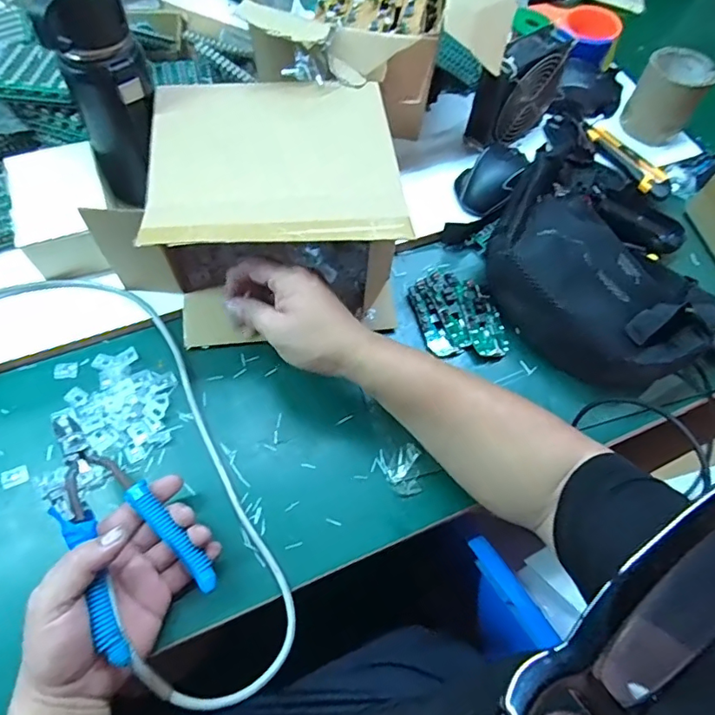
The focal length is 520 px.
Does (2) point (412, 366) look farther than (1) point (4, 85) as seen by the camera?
No

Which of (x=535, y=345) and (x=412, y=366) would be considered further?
(x=535, y=345)

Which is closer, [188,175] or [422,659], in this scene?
[188,175]

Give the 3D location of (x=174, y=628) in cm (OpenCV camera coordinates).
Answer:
(-14.9, 22.1, 42.1)

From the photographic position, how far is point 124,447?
0.485 m

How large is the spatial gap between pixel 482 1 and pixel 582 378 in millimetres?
416

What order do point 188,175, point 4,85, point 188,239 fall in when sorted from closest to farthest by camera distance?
1. point 188,239
2. point 188,175
3. point 4,85

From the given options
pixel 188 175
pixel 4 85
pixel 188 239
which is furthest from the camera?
pixel 4 85

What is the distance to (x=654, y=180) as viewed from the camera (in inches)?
25.79

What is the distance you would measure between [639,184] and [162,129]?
570 mm

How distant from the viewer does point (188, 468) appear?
48.6 centimetres

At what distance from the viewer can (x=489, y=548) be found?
51.9cm

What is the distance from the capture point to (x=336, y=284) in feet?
1.856

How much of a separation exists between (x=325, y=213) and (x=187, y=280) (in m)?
0.180

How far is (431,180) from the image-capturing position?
25.72 inches

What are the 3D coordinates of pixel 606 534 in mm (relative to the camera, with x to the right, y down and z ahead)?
(178, 126, 369)

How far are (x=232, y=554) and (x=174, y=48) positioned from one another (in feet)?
2.044

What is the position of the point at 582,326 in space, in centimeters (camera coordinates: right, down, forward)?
(22.9, -3.1, 52.5)

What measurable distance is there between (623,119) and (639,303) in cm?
35.5

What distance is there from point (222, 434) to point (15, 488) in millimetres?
186

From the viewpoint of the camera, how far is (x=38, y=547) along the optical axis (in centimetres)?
44.4

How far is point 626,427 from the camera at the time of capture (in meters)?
0.534

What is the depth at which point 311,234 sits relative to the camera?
0.427 meters
